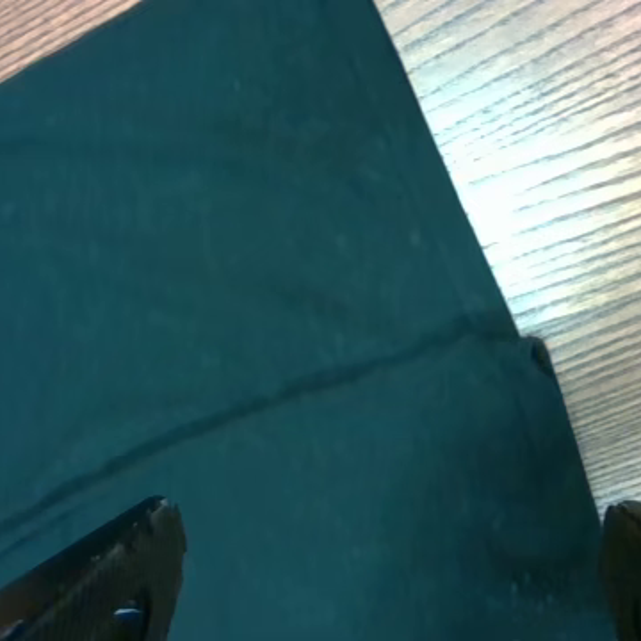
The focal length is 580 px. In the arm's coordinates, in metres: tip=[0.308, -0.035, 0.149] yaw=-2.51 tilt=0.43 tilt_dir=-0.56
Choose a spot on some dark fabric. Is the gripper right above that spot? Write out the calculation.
Dark fabric: at (164, 301)
Spot straight below the gripper: (453, 388)
Gap right in the picture ~ -0.139 m
Gap up in the picture ~ 0.036 m
Picture right, in the arm's axes = (cos(yaw), sin(yaw)) = (cos(-2.51), sin(-2.51)) = (-0.807, -0.590)
Picture up, in the arm's axes = (-sin(yaw), cos(yaw)) = (0.590, -0.807)
Move = gap right * picture right + gap up * picture up = -0.139 * (-0.807, -0.590) + 0.036 * (0.590, -0.807) = (0.133, 0.053) m
Goal = tip + move = (0.308, -0.035) + (0.133, 0.053) = (0.441, 0.018) m
Length of the move = sqrt(0.133**2 + 0.053**2) = 0.143 m
Lined up (within 0.02 m)? 0.143 >= 0.02, so no
